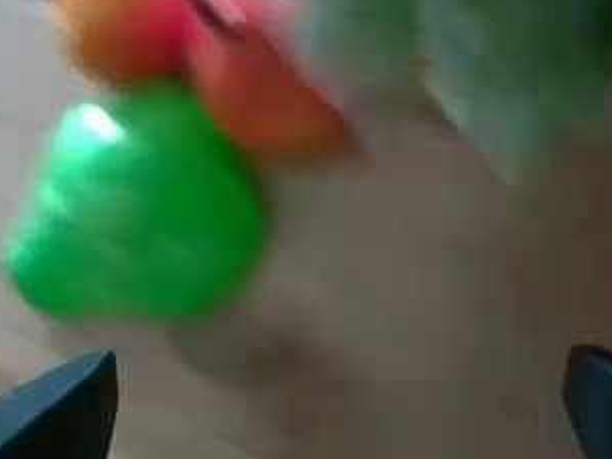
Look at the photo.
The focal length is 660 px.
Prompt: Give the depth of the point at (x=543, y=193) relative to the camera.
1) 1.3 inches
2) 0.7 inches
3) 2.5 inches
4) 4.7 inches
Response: 4

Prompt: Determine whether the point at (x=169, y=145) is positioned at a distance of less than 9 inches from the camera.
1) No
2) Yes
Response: 2

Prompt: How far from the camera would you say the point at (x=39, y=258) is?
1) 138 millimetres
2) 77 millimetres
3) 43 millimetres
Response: 1

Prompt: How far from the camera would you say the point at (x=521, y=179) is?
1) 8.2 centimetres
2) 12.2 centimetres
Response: 2

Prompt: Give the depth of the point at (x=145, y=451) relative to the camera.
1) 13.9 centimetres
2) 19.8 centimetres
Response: 1

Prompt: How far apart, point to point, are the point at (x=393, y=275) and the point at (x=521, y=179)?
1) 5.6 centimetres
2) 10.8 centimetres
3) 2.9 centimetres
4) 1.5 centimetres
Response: 3

